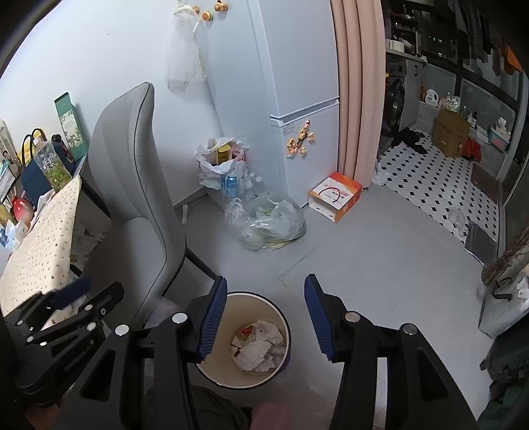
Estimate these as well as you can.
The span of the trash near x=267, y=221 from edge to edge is 33.1 centimetres.
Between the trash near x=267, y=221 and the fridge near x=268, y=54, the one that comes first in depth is the fridge.
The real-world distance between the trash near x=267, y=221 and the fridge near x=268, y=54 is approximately 69.1 centimetres.
